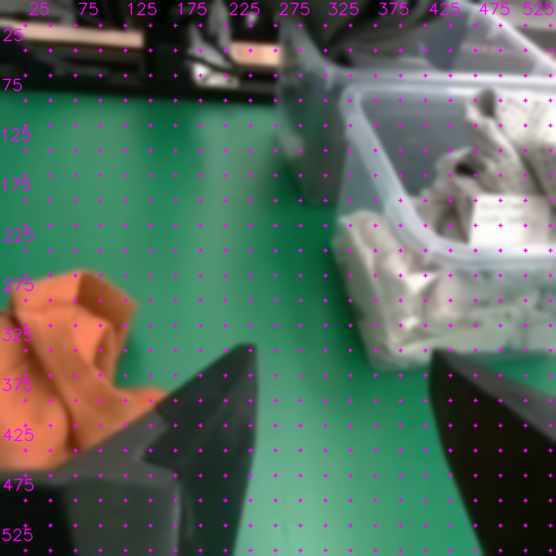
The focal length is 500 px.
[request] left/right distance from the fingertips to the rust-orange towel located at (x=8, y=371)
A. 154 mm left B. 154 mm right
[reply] A
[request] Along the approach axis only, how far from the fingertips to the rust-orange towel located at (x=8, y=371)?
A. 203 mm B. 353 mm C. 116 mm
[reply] C
